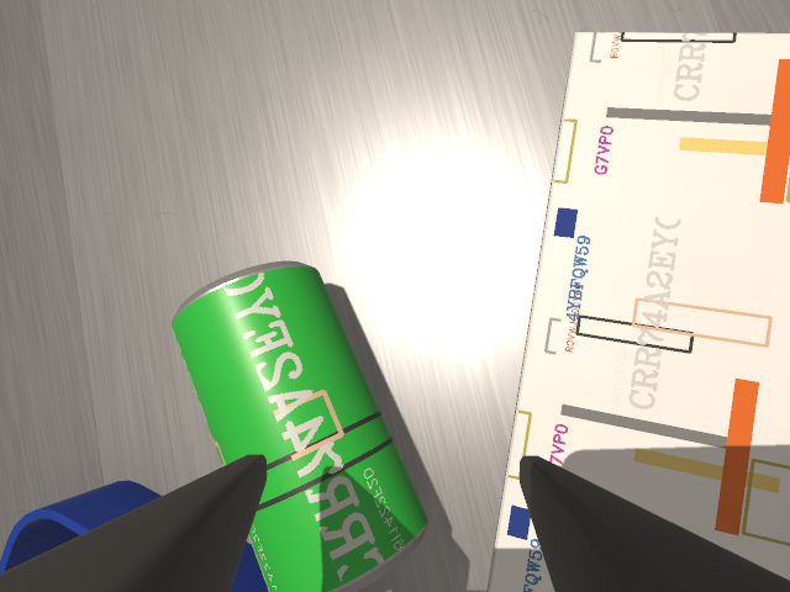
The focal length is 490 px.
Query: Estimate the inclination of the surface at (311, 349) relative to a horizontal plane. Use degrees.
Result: Roughly 52°.
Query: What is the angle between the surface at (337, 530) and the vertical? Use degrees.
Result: Roughly 66°.
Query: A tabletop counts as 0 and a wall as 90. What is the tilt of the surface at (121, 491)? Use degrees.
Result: Roughly 90°.
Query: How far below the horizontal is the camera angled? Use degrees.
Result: Roughly 74°.
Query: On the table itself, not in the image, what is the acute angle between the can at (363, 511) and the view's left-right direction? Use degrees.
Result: Roughly 64°.
